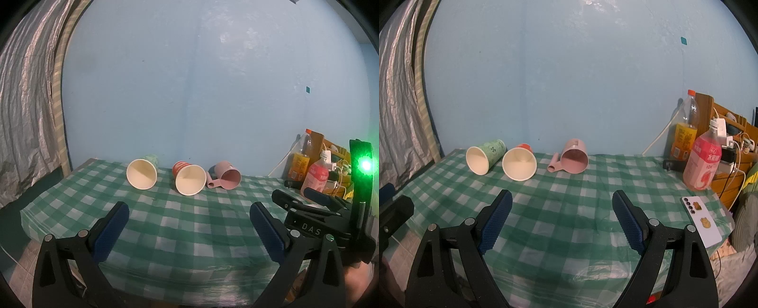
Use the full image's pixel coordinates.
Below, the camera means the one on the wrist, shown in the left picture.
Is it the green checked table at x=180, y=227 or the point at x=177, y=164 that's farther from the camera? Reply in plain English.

The point at x=177, y=164 is further.

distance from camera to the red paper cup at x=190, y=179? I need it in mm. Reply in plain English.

About 429 mm.

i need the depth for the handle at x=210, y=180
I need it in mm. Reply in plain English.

Its depth is about 462 mm.

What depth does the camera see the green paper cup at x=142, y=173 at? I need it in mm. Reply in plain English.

The green paper cup at x=142, y=173 sits about 415 mm away.

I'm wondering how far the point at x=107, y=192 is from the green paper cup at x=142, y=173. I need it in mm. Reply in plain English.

121 mm

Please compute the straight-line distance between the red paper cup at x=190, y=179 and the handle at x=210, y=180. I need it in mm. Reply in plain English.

Somewhere around 75 mm.

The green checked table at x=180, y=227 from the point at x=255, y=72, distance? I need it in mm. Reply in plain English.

approx 576 mm

